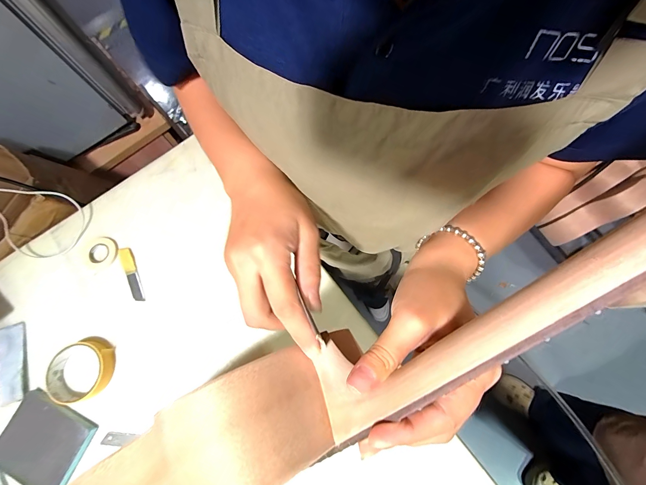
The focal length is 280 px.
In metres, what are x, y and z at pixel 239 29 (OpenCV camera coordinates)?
(-0.045, -0.117, 0.155)

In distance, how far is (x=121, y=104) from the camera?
63.9 centimetres

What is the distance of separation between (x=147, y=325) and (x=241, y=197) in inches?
14.46

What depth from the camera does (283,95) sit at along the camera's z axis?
0.16 metres

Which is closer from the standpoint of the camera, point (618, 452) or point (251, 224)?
point (251, 224)

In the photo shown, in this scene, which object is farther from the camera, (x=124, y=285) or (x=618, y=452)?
(x=618, y=452)

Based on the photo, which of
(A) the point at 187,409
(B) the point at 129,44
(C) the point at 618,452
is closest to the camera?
(A) the point at 187,409

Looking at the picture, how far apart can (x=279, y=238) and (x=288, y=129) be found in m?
0.07

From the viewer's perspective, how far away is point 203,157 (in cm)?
53.5

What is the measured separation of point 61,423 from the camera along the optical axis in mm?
409

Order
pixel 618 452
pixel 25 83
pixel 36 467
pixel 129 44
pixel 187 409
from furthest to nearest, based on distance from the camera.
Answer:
pixel 129 44, pixel 618 452, pixel 25 83, pixel 36 467, pixel 187 409

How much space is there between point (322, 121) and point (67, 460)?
0.57 metres

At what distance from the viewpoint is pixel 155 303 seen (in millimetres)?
468

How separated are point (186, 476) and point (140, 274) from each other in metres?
0.41

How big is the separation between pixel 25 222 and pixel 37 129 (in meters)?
0.21

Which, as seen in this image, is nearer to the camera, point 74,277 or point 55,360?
point 55,360

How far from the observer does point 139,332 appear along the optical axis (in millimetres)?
454

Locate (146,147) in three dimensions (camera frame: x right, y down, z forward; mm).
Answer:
(-454, -243, 729)

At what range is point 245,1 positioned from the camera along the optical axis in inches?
5.83

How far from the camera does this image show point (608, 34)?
12.1cm

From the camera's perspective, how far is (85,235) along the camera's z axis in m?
0.49

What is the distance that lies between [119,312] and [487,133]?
554 millimetres

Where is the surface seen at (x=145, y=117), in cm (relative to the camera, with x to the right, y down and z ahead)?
(-44.2, -31.1, 70.6)
